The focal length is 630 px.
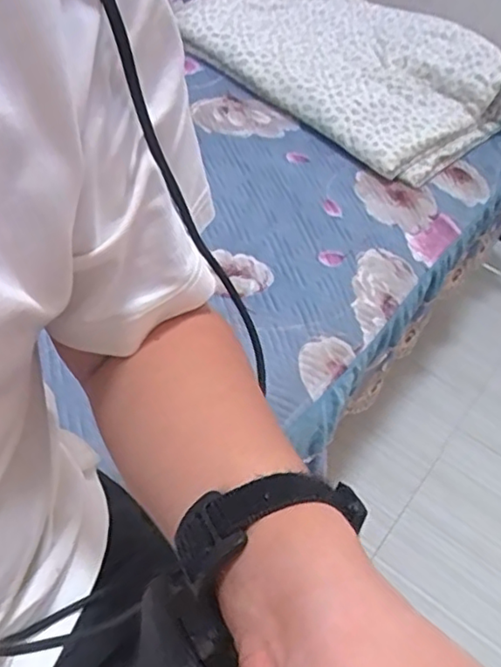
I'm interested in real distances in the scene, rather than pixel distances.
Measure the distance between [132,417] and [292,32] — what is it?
3.379ft

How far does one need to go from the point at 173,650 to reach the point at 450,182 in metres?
0.960

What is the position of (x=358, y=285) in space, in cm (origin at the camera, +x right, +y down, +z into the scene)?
(14.2, -6.2, 84.7)

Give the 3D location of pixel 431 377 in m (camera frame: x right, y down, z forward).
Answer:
(0.419, 0.105, 1.483)

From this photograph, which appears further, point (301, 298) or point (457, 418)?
point (457, 418)

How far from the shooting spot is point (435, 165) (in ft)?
3.304

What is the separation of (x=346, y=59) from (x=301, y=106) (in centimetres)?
17.1

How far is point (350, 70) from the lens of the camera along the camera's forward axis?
3.630 feet

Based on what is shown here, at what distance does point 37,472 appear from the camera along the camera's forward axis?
356 mm

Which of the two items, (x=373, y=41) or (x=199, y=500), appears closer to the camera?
(x=199, y=500)

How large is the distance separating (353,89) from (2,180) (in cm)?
92.8

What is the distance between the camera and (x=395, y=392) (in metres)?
1.320

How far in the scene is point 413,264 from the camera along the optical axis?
916 millimetres

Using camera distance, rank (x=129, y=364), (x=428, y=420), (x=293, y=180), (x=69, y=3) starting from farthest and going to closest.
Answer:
(x=428, y=420), (x=293, y=180), (x=129, y=364), (x=69, y=3)

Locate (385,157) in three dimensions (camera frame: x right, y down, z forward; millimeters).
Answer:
(203, -266, 986)

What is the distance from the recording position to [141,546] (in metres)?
0.480

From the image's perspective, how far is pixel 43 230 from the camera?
0.252 meters

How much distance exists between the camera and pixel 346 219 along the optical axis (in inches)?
36.06

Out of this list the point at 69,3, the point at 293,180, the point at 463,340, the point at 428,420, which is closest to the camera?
the point at 69,3

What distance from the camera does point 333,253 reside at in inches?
33.76

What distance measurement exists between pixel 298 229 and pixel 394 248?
148mm

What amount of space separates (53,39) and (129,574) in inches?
14.70

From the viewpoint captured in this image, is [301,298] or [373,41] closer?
[301,298]
